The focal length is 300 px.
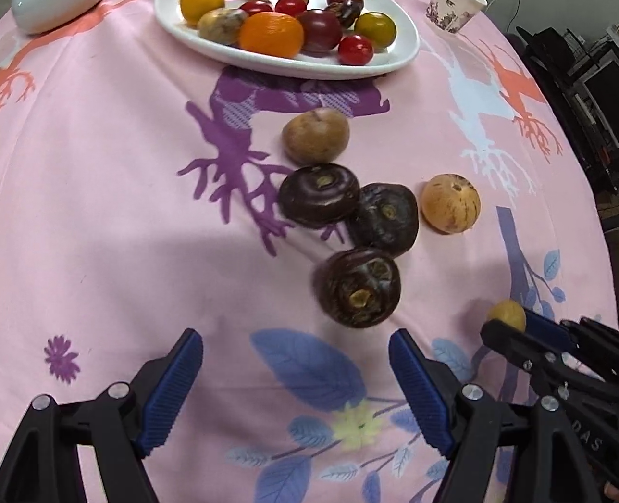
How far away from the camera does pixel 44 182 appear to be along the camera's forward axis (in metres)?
0.133

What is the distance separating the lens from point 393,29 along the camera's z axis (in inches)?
8.19

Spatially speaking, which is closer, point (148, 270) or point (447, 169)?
point (148, 270)

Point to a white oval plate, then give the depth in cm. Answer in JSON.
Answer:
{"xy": [405, 51], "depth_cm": 21.8}

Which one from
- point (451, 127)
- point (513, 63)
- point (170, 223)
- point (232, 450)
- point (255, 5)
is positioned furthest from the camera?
point (513, 63)

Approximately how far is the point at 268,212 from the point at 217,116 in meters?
0.081

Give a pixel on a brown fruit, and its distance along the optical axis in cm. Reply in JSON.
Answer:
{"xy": [316, 134], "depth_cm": 15.2}

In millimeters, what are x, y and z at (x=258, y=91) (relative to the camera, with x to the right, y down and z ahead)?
(-36, -116, 190)

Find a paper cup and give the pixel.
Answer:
(456, 6)

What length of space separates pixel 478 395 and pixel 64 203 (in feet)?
0.743

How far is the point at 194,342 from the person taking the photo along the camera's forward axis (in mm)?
104

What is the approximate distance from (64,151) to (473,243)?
1.010 feet

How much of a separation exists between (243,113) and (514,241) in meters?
0.248

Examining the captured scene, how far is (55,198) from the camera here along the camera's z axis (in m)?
0.134

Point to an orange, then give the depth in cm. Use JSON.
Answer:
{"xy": [270, 33], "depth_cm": 16.2}

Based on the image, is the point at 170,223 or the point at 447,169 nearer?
the point at 170,223

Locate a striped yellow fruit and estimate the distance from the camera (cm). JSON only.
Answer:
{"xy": [450, 204], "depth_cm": 17.2}

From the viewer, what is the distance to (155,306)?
0.140 metres

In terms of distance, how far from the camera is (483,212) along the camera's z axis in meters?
0.217

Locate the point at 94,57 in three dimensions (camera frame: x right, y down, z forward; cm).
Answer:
(-18.4, -17.2, 16.4)

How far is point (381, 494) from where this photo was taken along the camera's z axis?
0.137m

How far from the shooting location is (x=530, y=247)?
22.5 cm
